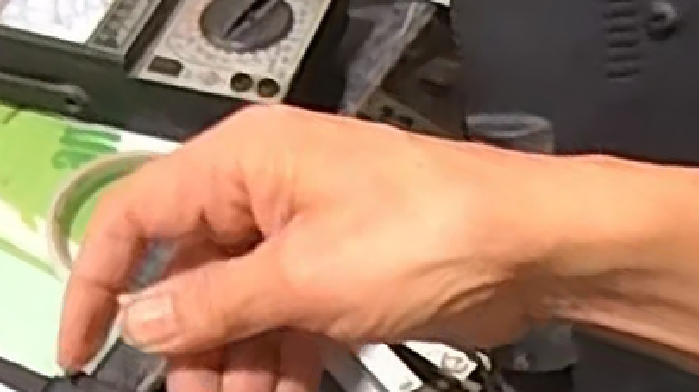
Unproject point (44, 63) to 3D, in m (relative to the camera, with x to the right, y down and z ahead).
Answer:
(-0.148, -0.065, 0.533)

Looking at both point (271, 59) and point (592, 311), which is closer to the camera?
point (592, 311)

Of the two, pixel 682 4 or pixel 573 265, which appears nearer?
pixel 573 265

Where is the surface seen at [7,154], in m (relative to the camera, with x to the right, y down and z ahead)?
(-0.169, -0.021, 0.541)

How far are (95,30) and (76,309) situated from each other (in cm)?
23.9

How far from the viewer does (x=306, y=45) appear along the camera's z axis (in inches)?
21.21

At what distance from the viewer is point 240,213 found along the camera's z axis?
0.317 m

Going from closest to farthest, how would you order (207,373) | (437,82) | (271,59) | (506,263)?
(506,263) → (207,373) → (271,59) → (437,82)

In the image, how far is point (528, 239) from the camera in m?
0.296

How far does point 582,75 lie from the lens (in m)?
0.580

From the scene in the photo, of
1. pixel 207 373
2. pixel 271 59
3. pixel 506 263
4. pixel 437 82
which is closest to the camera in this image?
pixel 506 263

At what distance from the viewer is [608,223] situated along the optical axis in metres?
0.299

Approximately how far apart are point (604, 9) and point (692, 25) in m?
0.041

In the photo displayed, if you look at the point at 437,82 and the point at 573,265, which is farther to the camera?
the point at 437,82

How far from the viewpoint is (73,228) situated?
0.511 meters

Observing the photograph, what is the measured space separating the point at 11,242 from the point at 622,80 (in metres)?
0.309

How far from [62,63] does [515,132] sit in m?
0.236

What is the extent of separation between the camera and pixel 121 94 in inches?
20.83

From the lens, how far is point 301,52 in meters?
0.534

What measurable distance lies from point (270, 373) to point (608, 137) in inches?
12.12

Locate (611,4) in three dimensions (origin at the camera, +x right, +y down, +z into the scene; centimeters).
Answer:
(12.5, -9.2, 55.8)

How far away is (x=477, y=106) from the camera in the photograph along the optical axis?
60.7cm

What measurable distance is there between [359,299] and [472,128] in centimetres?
32.8
